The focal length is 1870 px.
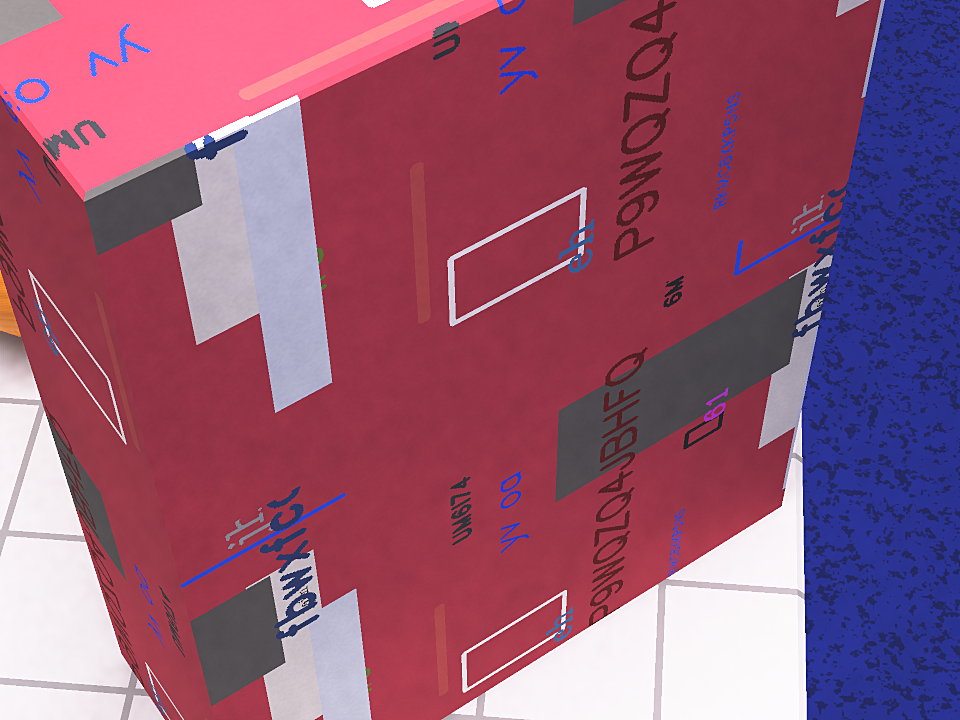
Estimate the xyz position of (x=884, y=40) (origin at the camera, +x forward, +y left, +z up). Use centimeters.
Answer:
(195.3, -42.2, 33.4)

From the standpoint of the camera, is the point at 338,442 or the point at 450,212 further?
the point at 338,442

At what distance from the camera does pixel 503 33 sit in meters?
0.280

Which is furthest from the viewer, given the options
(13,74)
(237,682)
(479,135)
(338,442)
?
(237,682)

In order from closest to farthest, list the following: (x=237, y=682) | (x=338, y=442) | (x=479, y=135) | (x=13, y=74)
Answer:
1. (x=13, y=74)
2. (x=479, y=135)
3. (x=338, y=442)
4. (x=237, y=682)

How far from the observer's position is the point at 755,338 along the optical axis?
15.52 inches

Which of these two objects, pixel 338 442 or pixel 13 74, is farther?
pixel 338 442

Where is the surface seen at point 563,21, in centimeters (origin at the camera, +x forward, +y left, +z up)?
(28.6, -1.3, 5.2)

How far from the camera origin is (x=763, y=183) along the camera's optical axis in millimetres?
354

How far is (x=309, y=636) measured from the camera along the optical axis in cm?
36.5

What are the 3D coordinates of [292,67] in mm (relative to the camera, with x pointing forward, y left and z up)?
(266, 27, 42)

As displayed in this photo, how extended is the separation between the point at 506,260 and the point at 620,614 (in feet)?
0.490

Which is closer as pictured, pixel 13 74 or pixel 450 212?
pixel 13 74

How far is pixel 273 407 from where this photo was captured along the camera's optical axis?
1.010 ft

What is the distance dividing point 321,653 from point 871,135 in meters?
1.577

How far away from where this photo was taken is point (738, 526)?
1.491 feet

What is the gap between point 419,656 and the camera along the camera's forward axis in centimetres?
39.9

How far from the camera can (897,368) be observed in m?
1.679

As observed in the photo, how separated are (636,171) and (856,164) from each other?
156.1cm

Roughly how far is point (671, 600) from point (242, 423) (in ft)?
0.561

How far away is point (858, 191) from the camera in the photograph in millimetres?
1817

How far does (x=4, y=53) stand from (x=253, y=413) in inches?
2.82

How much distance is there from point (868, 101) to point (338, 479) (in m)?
1.642
